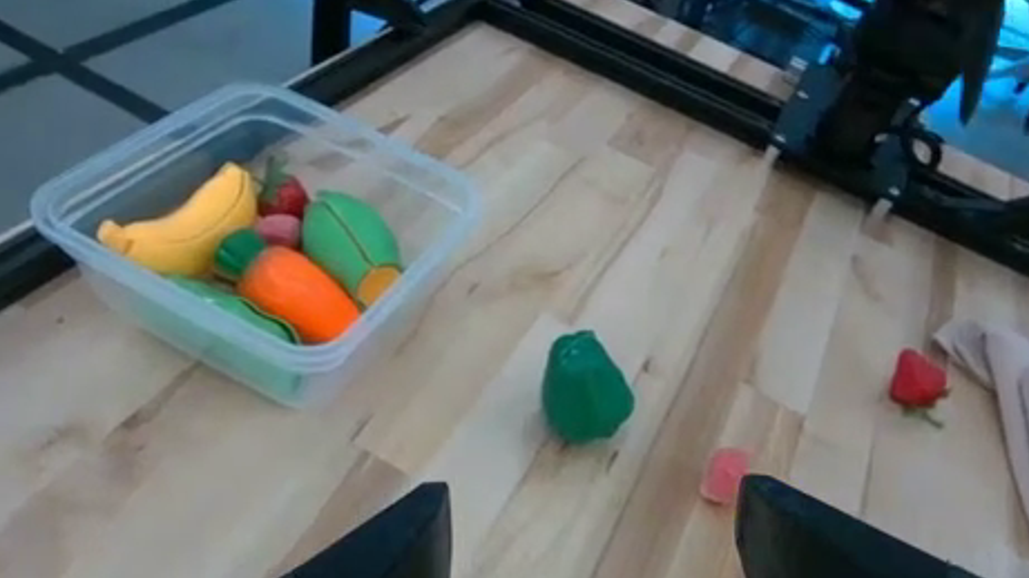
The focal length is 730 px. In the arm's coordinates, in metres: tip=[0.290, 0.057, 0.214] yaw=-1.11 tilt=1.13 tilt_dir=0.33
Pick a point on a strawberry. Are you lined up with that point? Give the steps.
Strawberry: at (922, 380)
Going straight down, the gripper lands: below the picture
Error right in the picture ≈ 0.302 m
Error up in the picture ≈ 0.263 m
Picture right, in the arm's axes = (cos(yaw), sin(yaw)) = (cos(-1.11), sin(-1.11)) = (0.445, -0.896)
Picture up, in the arm's axes = (-sin(yaw), cos(yaw)) = (0.896, 0.445)
Move = error right · picture right + error up · picture up = 0.302 · (0.445, -0.896) + 0.263 · (0.896, 0.445) = (0.370, -0.154) m
Target = tip + move = (0.290, 0.057) + (0.370, -0.154) = (0.660, -0.097) m
Distance to move = √(0.370² + (-0.154)²) = 0.401 m
Lined up (within 0.02 m)? 0.401 ≥ 0.02, so no
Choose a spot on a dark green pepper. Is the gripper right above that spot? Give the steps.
Dark green pepper: at (590, 400)
Going straight down, the gripper lands: below the picture
Error right in the picture ≈ 0.069 m
Error up in the picture ≈ 0.188 m
Picture right, in the arm's axes = (cos(yaw), sin(yaw)) = (cos(-1.11), sin(-1.11)) = (0.445, -0.896)
Picture up, in the arm's axes = (-sin(yaw), cos(yaw)) = (0.896, 0.445)
Move = error right · picture right + error up · picture up = 0.069 · (0.445, -0.896) + 0.188 · (0.896, 0.445) = (0.199, 0.022) m
Target = tip + move = (0.290, 0.057) + (0.199, 0.022) = (0.489, 0.079) m
Distance to move = √(0.199² + 0.022²) = 0.200 m
Lined up (within 0.02 m)? 0.200 ≥ 0.02, so no
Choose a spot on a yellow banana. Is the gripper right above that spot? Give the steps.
Yellow banana: at (172, 242)
Going straight down, the gripper lands: below the picture
Error right in the picture ≈ -0.154 m
Error up in the picture ≈ 0.253 m
Picture right, in the arm's axes = (cos(yaw), sin(yaw)) = (cos(-1.11), sin(-1.11)) = (0.445, -0.896)
Picture up, in the arm's axes = (-sin(yaw), cos(yaw)) = (0.896, 0.445)
Move = error right · picture right + error up · picture up = -0.154 · (0.445, -0.896) + 0.253 · (0.896, 0.445) = (0.158, 0.251) m
Target = tip + move = (0.290, 0.057) + (0.158, 0.251) = (0.448, 0.308) m
Distance to move = √(0.158² + 0.251²) = 0.297 m
Lined up (within 0.02 m)? 0.297 ≥ 0.02, so no
